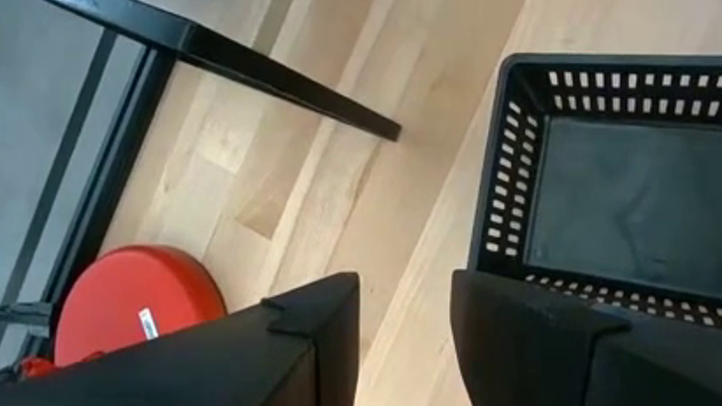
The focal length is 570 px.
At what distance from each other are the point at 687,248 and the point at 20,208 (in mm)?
1990

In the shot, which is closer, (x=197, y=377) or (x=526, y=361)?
(x=197, y=377)

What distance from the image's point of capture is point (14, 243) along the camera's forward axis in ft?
5.905

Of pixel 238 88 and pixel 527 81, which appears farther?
pixel 238 88

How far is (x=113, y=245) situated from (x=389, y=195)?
232mm

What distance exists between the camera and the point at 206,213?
1.318 feet

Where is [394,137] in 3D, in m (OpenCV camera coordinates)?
(0.020, -0.039, 0.342)

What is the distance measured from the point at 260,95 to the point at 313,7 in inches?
2.74

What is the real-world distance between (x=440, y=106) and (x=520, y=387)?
0.898 feet

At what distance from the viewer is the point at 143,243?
16.69 inches

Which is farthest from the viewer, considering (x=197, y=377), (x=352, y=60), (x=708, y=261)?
(x=352, y=60)

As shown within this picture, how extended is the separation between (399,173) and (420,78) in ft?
0.194

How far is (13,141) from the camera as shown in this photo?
73.64 inches

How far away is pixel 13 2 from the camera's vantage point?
1981mm

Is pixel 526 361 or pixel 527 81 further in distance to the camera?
pixel 527 81

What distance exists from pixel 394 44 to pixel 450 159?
0.275 feet

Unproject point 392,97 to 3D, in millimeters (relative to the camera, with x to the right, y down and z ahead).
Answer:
(19, -65, 351)

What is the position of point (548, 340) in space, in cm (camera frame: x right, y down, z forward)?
(2.3, 1.7, 7.1)

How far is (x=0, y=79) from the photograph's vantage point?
1.944 m

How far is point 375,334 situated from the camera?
0.335 metres

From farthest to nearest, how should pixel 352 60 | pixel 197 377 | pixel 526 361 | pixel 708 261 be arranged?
pixel 352 60, pixel 708 261, pixel 526 361, pixel 197 377

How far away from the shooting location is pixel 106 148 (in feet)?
1.396

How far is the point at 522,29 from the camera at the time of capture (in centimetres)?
32.5
